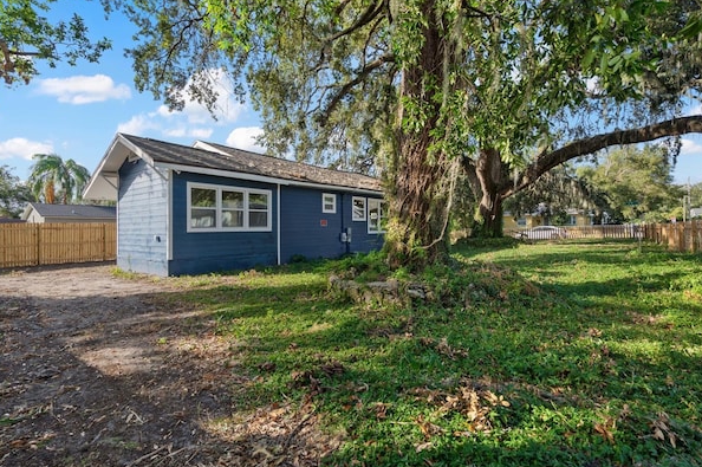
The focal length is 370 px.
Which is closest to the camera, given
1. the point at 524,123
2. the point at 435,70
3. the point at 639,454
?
the point at 639,454

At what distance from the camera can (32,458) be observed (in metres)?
2.20

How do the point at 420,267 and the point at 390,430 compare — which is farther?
the point at 420,267

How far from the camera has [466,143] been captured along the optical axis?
465 cm

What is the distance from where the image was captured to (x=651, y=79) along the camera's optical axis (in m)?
9.42

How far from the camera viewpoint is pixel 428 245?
5858 mm

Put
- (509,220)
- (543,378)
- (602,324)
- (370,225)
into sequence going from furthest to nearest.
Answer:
(509,220), (370,225), (602,324), (543,378)

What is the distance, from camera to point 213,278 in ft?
28.4

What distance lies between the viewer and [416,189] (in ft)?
19.3

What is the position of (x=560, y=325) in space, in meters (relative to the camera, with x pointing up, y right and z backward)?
(-1.10, 2.51, -4.41)

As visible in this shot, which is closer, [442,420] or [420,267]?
[442,420]

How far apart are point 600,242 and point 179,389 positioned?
22063 mm

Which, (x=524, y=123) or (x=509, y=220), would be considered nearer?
(x=524, y=123)

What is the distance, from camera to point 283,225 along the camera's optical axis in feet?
37.7

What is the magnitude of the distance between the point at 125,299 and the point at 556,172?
25380mm

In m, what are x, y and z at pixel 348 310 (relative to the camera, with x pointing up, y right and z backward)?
(-1.08, -0.04, -5.19)

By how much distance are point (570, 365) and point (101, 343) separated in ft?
16.1

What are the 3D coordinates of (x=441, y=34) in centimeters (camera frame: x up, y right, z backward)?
(287, 131, -540)

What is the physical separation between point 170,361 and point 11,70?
10.3 m

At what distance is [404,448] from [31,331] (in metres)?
5.10

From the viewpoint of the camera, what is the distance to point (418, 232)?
591cm

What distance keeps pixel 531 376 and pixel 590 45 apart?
252 centimetres

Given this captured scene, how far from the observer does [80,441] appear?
2359 mm
